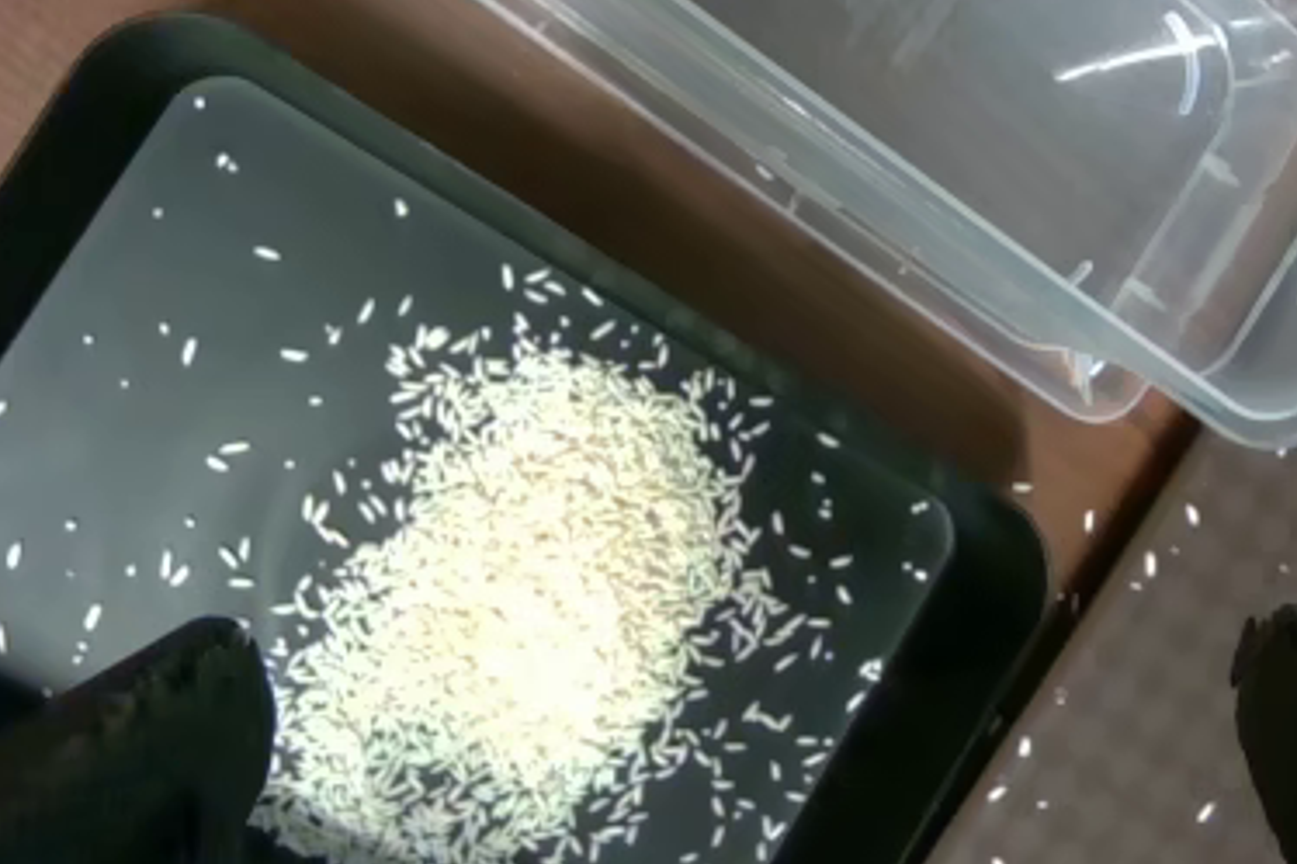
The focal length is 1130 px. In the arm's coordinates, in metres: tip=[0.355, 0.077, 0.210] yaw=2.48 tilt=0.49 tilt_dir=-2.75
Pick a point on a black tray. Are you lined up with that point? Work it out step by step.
Black tray: pixel (199, 147)
Going straight down, the gripper lands at: (532, 374)
Gap right in the picture ~ -0.082 m
Gap up in the picture ~ 0.058 m
Picture right, in the arm's axes = (cos(yaw), sin(yaw)) = (cos(2.48), sin(2.48)) = (-0.789, 0.614)
Picture up, in the arm's axes = (-sin(yaw), cos(yaw)) = (-0.614, -0.789)
Move = gap right * picture right + gap up * picture up = -0.082 * (-0.789, 0.614) + 0.058 * (-0.614, -0.789) = (0.029, -0.096) m
Target = tip + move = (0.355, 0.077) + (0.029, -0.096) = (0.384, -0.019) m
Length of the move = sqrt(0.029**2 + (-0.096)**2) = 0.100 m
Lined up (within 0.02 m)? 0.100 >= 0.02, so no
